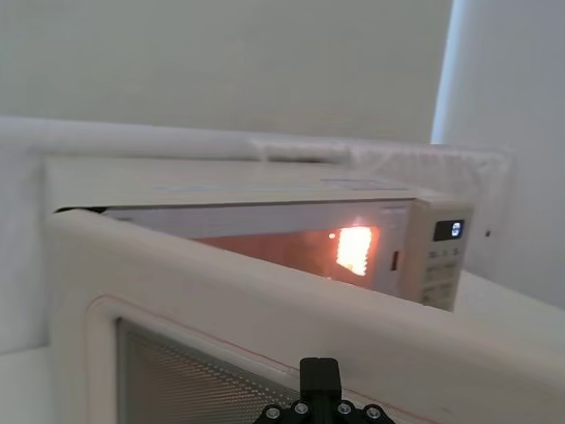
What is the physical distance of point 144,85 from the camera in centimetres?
64.4

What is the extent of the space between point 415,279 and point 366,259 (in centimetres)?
6.9

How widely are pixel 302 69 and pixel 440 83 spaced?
0.447 metres

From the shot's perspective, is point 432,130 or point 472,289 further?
point 432,130

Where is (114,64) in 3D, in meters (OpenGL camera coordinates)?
(-0.247, 0.216, -0.614)

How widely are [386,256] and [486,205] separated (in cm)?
68.5

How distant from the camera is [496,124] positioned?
39.55 inches

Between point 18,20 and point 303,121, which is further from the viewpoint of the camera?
point 303,121

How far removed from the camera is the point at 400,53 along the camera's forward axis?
0.940 meters

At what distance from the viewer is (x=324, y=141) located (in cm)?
71.6

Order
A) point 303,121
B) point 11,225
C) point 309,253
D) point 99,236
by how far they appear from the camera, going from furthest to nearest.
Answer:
point 303,121
point 11,225
point 309,253
point 99,236

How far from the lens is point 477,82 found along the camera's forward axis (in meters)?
1.024

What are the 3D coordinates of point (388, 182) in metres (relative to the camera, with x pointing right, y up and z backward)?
(0.143, 0.039, -0.549)

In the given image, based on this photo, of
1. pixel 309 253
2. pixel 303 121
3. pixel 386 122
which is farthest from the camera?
pixel 386 122

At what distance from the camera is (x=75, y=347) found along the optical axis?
26.8 cm

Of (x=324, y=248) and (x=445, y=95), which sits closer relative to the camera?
(x=324, y=248)

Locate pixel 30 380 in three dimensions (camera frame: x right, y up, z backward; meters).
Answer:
(-0.297, -0.199, -0.483)

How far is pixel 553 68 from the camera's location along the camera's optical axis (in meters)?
0.906

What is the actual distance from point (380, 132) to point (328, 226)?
644 millimetres

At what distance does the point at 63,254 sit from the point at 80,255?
16mm

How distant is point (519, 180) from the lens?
0.980 m

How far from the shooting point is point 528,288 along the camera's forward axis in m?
0.984

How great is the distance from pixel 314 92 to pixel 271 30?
0.148 m
